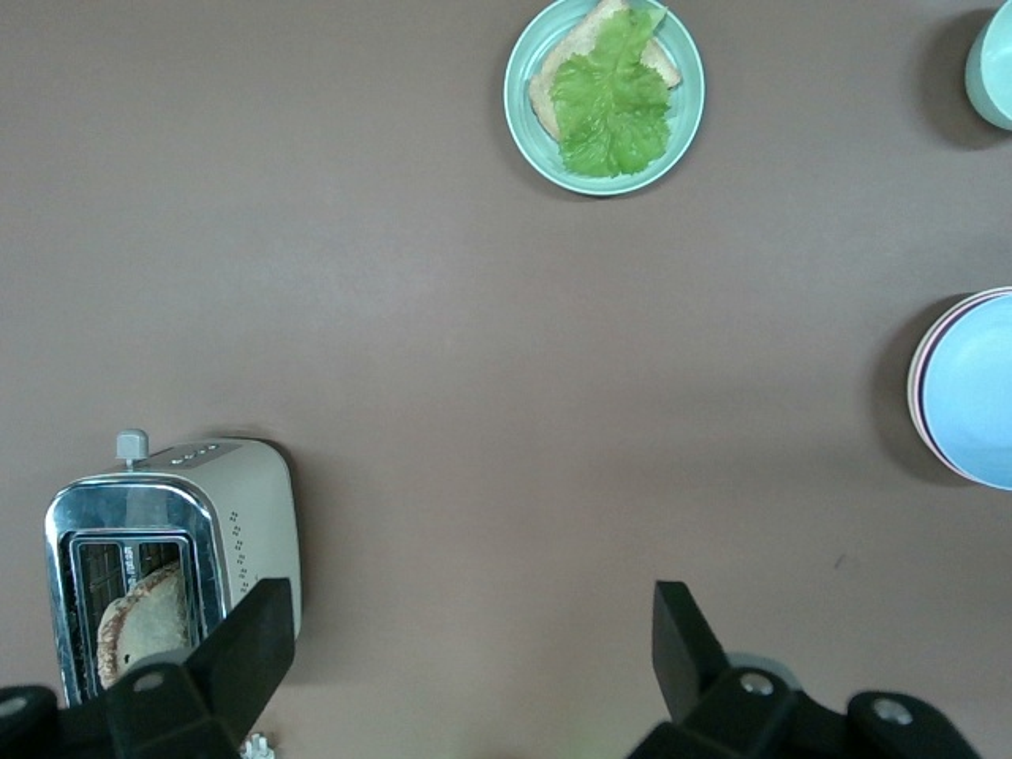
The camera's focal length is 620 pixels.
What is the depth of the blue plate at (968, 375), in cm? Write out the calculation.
Physical size ≈ 17.0 cm
Opposite edges: (966, 312), (966, 475)
Size in the image = 475 - 312 = 163 px
Depth = focal length × physical size / size in the image = 620 × 17.0 / 163 = 64.7 cm
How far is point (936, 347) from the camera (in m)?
0.62
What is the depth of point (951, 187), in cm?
62.9
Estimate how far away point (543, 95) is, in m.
0.60
